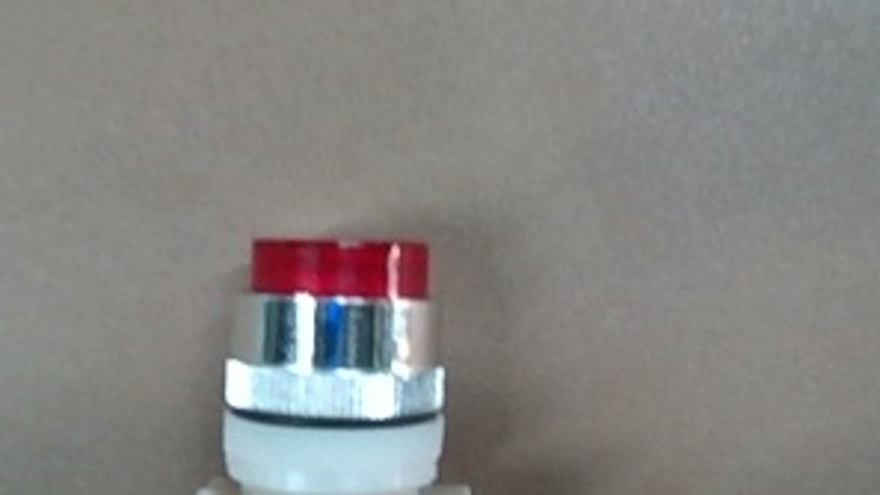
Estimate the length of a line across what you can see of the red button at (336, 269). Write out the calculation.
Physical span ≈ 2.1 cm
Endpoints: (253, 269), (428, 269)
Apparent span = 428 - 253 = 175 px
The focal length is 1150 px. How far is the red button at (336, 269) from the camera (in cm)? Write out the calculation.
Distance = focal length * physical span / apparent span = 1150 * 2.1 / 175 = 13.8 cm
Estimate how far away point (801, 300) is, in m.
0.157
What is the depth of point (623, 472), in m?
0.156
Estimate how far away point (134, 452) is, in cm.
15.8
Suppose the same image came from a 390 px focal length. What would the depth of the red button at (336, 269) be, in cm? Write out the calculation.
Distance = focal length * physical span / apparent span = 390 * 2.1 / 175 = 4.7 cm
